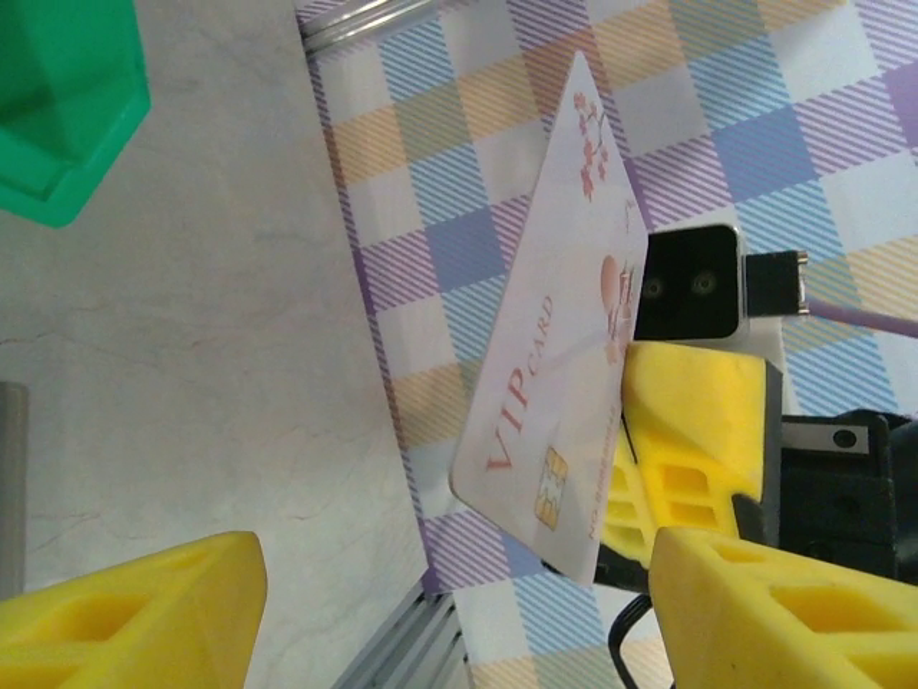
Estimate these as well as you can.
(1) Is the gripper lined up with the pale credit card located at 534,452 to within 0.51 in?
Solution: nope
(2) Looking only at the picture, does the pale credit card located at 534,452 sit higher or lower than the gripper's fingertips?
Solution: higher
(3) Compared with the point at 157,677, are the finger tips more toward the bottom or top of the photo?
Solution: top
